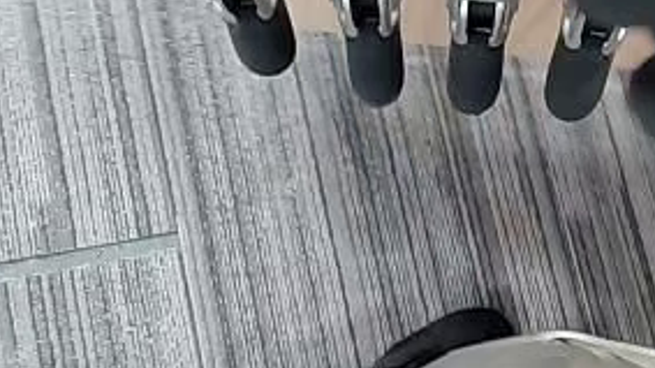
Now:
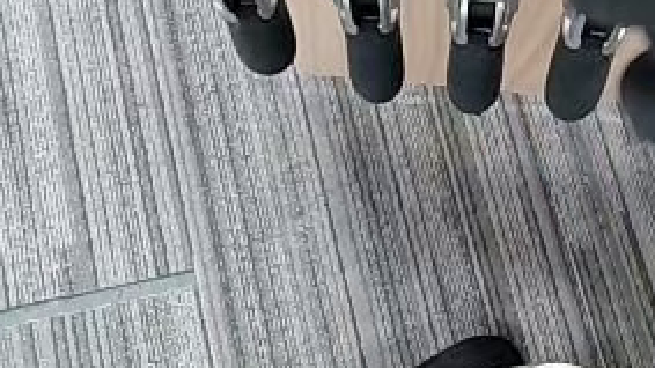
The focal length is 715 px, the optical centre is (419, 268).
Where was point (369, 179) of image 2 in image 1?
[361, 142]
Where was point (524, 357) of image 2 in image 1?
[516, 330]
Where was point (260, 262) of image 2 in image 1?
[246, 225]
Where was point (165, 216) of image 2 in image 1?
[147, 174]
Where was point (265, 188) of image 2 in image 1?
[252, 149]
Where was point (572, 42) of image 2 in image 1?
on the gripper
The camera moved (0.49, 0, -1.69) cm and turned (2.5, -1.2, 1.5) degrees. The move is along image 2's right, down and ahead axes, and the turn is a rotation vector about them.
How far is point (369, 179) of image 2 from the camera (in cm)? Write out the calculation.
In image 1: (361, 142)
Lens distortion: small
Without the rotation = (361, 142) rotated by (-2.5, 1.2, -1.5) degrees = (374, 175)
Disparity in x = 374 - 369 = 5 px, too small to triangulate
Estimated depth ≈ 59.9 cm
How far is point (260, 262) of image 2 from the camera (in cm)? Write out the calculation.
In image 1: (246, 225)
Lens distortion: small
Without the rotation = (246, 225) rotated by (-2.5, 1.2, -1.5) degrees = (261, 261)
Disparity in x = 261 - 260 = 1 px, too small to triangulate
Estimated depth ≈ 58.0 cm
